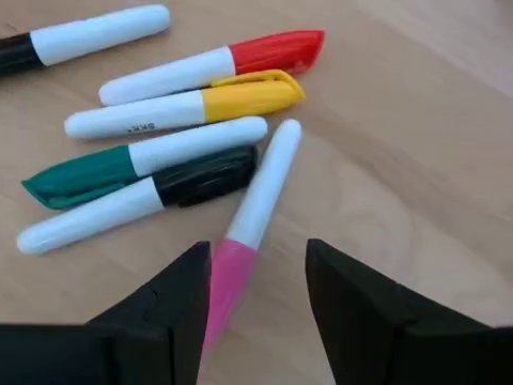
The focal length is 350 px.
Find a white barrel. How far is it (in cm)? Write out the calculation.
Location: (188, 74)
Endpoints: (100, 99), (233, 60)
Apparent size = √((233 − 100)² + (99 − 60)²) = 139 px
Real size ≈ 5.3 cm
Distance from the camera = focal length × real size ÷ apparent size = 350 × 5.3 ÷ 139 = 13.3 cm
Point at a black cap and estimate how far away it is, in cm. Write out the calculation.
Location: (192, 182)
Endpoints: (159, 193), (256, 162)
Apparent size = √((256 − 159)² + (193 − 162)²) = 102 px
Real size ≈ 3.7 cm
Distance from the camera = focal length × real size ÷ apparent size = 350 × 3.7 ÷ 102 = 12.7 cm
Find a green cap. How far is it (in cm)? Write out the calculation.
Location: (88, 176)
Endpoints: (34, 196), (131, 163)
Apparent size = √((131 − 34)² + (196 − 163)²) = 102 px
Real size ≈ 3.5 cm
Distance from the camera = focal length × real size ÷ apparent size = 350 × 3.5 ÷ 102 = 12.0 cm
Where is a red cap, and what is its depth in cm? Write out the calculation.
Location: (285, 51)
Endpoints: (234, 56), (320, 51)
Apparent size = √((320 − 234)² + (56 − 51)²) = 86 px
Real size ≈ 3.5 cm
Distance from the camera = focal length × real size ÷ apparent size = 350 × 3.5 ÷ 86 = 14.2 cm
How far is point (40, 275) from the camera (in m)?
0.124
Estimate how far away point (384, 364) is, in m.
0.064
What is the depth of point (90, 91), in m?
0.135
